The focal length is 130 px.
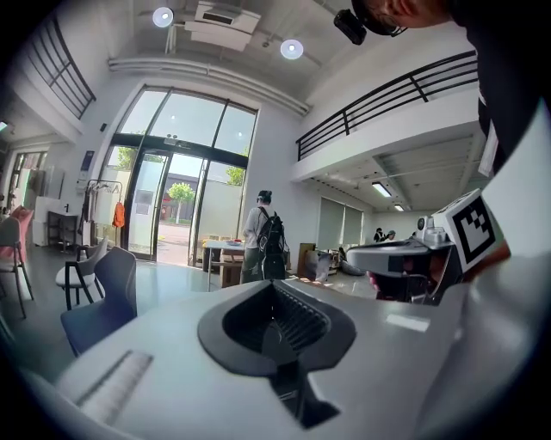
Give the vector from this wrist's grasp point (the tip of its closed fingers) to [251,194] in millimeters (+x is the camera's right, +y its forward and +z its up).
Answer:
(-495, 2734, 576)

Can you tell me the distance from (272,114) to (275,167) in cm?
160.8

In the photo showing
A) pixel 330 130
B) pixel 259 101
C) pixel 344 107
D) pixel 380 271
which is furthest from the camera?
pixel 259 101

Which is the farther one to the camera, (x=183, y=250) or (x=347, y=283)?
(x=347, y=283)

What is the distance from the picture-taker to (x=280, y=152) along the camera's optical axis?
10.378ft

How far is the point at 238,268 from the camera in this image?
1991mm

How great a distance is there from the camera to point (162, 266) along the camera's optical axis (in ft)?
6.71

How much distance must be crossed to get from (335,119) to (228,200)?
306.0 cm

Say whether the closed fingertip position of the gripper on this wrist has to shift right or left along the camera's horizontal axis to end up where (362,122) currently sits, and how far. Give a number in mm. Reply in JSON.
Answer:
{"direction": "right", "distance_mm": 1644}

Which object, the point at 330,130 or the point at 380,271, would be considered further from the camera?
the point at 330,130

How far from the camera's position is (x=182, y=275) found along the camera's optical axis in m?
1.98

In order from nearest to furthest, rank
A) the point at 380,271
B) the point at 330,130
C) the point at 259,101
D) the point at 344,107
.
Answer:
the point at 380,271
the point at 344,107
the point at 330,130
the point at 259,101

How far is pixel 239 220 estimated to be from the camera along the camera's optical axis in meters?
2.88

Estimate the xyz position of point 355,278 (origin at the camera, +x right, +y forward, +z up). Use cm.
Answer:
(259.0, 352.8, -191.8)

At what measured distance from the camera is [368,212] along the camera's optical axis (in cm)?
526.5

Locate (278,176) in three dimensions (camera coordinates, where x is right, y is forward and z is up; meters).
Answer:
(0.119, 3.140, 1.033)

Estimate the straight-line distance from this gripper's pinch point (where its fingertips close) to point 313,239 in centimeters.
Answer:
384.5

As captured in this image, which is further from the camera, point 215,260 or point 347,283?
point 347,283

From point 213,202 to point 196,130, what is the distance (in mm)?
1748

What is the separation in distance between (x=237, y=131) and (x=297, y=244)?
3.34 metres

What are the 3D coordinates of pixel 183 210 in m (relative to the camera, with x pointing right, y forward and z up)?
(-1.892, 2.423, 0.148)

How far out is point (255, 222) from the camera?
1549mm

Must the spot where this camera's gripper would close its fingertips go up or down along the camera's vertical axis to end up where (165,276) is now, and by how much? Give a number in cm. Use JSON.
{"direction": "down", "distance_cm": 96.6}

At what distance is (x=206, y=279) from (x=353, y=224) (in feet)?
17.53

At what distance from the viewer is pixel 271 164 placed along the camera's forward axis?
306.2 centimetres

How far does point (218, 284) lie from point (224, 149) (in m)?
2.88

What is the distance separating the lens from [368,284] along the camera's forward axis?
290.5 centimetres
